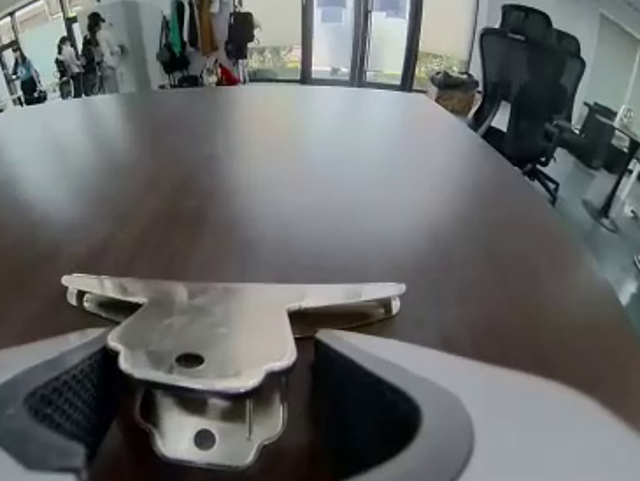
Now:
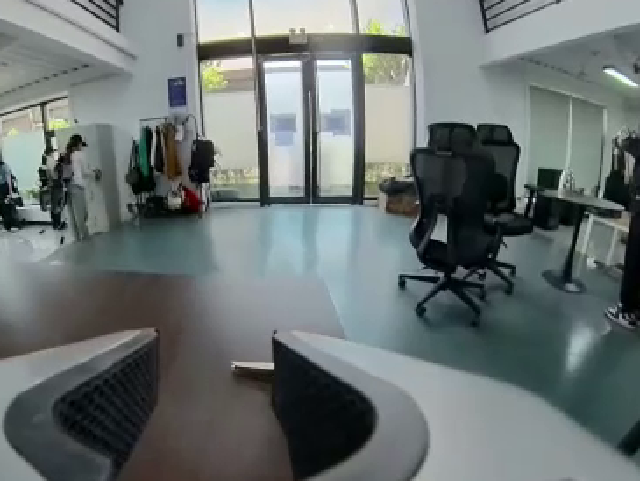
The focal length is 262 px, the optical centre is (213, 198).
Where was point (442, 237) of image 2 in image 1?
[503, 126]
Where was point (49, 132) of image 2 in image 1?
[70, 19]
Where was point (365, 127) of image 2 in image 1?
[422, 13]
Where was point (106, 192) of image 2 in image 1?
[135, 73]
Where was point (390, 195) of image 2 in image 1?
[441, 89]
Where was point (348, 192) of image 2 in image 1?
[396, 81]
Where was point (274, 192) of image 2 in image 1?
[317, 73]
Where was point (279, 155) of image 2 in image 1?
[325, 33]
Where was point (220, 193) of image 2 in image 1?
[257, 73]
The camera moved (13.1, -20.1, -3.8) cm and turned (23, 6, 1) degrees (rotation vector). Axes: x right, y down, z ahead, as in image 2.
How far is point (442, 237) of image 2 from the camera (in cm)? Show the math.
In image 1: (503, 126)
Lens distortion: too large to triangulate
Depth ≈ 132.2 cm
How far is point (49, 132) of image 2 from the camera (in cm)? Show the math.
In image 1: (70, 19)
Lens distortion: too large to triangulate
Depth ≈ 484.9 cm
